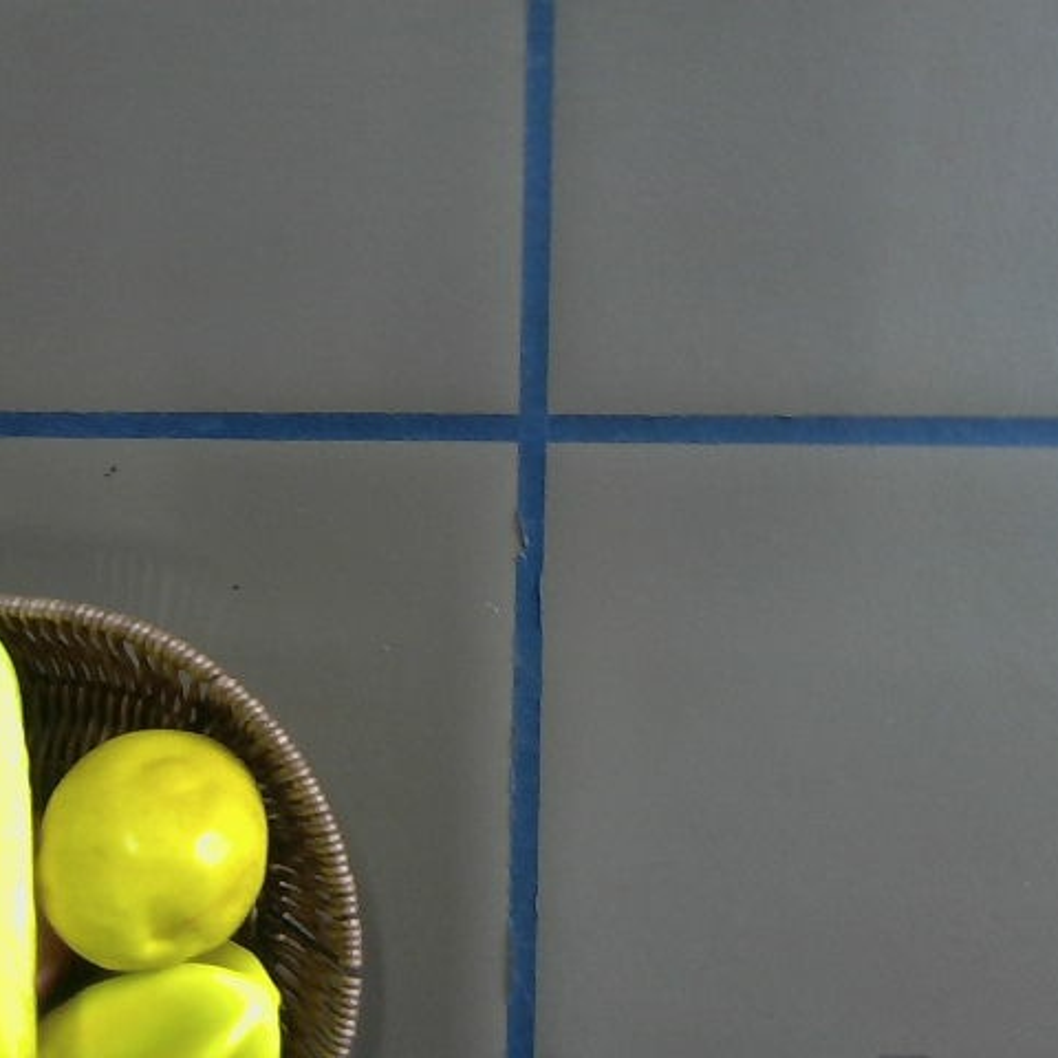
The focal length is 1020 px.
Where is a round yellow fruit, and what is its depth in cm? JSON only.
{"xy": [150, 860], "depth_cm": 30.2}
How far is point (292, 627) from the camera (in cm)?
37.7
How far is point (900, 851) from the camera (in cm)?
35.3
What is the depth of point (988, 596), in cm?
34.9
